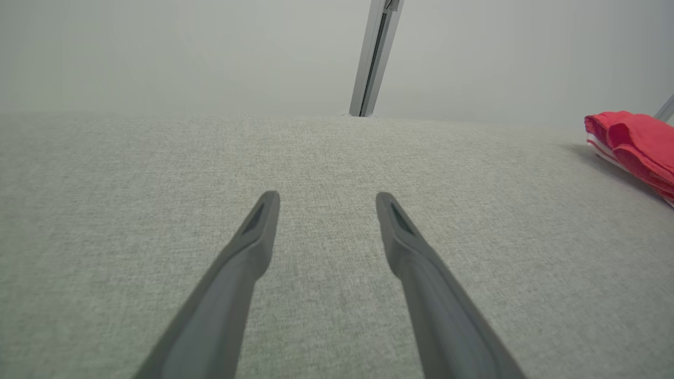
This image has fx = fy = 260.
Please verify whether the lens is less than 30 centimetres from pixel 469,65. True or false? False.
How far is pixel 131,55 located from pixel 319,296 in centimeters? It comes to 58.8 centimetres.
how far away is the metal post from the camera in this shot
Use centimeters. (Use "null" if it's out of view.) 58.1 centimetres from the camera.
